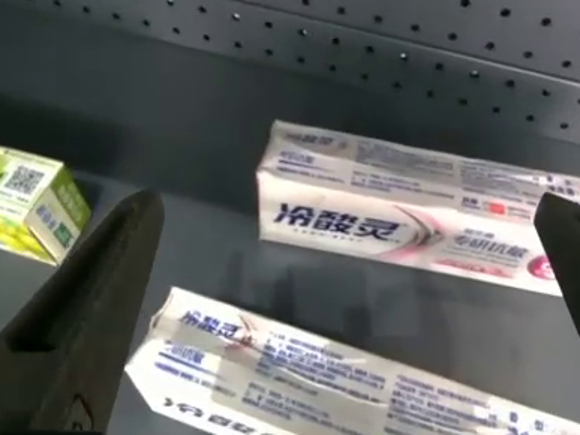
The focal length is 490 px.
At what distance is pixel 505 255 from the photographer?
0.811 feet

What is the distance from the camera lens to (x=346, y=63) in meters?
0.330

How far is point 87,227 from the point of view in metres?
0.291

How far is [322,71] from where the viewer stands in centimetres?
34.2

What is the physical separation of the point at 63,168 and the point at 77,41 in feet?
0.517

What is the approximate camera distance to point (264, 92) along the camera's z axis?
1.122 ft

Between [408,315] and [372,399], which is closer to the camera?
[372,399]

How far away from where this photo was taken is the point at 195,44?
360 millimetres

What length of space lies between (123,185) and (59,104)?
84mm

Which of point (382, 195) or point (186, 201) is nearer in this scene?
point (382, 195)

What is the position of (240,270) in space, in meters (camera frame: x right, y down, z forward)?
(-0.028, 0.030, 0.278)

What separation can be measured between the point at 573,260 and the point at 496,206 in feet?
0.442

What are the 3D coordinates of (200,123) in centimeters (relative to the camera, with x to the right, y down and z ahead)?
(-5.9, -6.2, 32.9)

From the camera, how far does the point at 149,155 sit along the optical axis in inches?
12.49

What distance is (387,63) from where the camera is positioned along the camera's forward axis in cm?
31.9

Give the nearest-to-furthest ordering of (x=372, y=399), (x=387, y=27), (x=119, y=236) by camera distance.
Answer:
(x=119, y=236), (x=372, y=399), (x=387, y=27)

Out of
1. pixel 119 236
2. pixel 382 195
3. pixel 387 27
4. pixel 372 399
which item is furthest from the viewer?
pixel 387 27

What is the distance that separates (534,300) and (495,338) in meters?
0.034

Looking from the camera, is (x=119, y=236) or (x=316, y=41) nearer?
(x=119, y=236)

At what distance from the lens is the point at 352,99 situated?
339 mm

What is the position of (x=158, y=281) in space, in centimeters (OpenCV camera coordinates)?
(-7.3, 3.5, 27.6)

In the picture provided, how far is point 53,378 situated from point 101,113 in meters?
0.295

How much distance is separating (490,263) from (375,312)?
0.067 m
